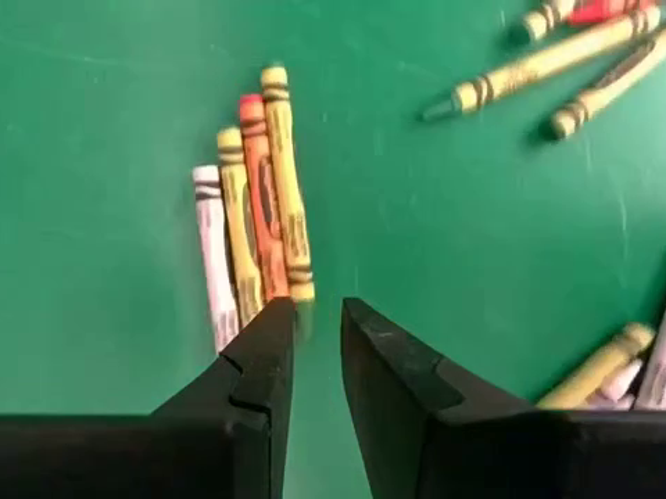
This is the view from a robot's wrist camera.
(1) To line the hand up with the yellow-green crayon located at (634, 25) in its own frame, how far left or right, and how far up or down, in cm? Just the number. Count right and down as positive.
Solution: [11.2, -7.3]
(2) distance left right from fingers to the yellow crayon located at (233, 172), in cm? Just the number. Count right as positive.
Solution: -2.7
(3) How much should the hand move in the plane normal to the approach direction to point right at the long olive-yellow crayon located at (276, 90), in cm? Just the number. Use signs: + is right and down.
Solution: [-1.3, -5.1]
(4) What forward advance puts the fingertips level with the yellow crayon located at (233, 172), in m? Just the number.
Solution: 0.052
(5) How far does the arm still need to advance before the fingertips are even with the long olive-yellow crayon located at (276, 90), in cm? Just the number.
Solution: 6.2
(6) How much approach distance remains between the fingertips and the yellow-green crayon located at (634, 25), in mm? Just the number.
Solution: 77
